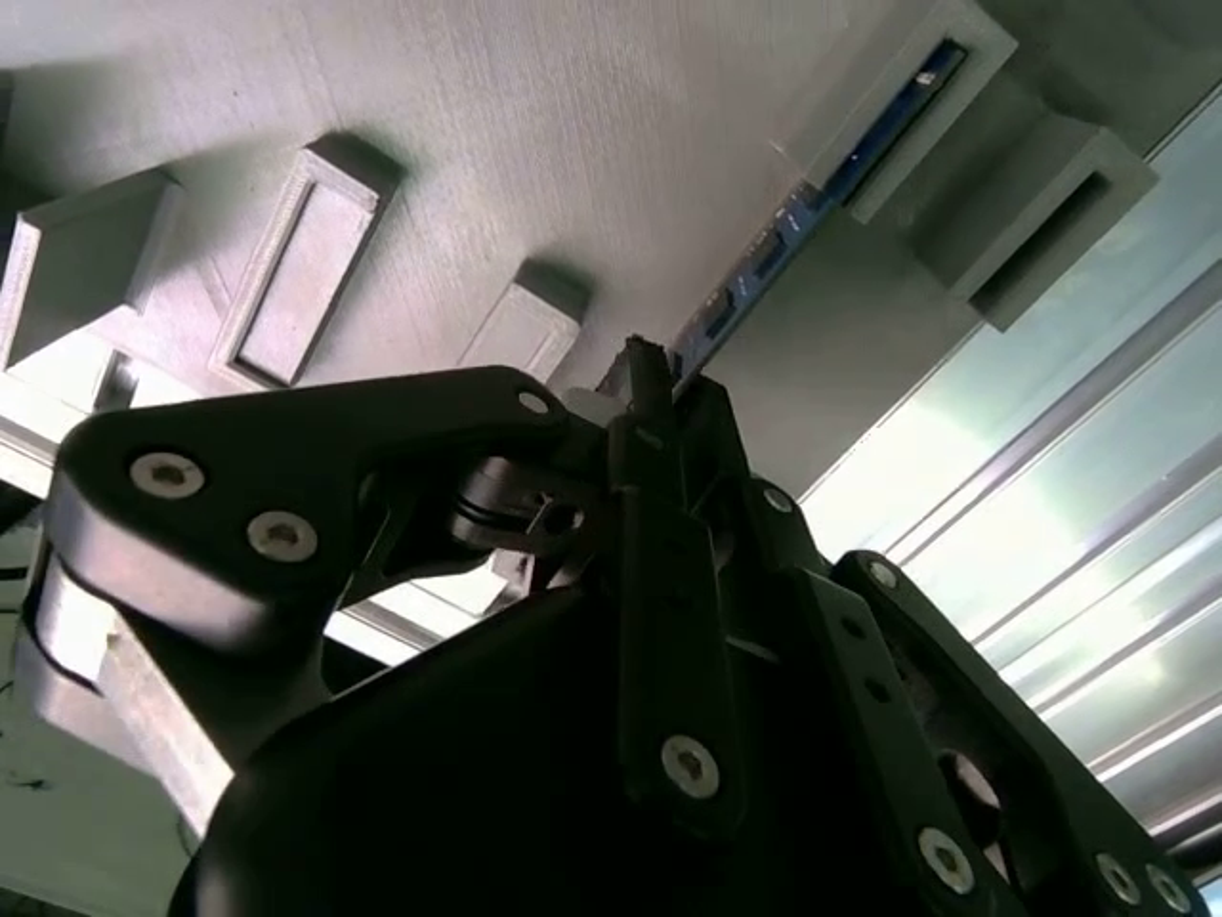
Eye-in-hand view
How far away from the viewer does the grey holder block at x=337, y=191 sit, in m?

0.146 metres

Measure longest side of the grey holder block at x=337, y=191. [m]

0.059 metres

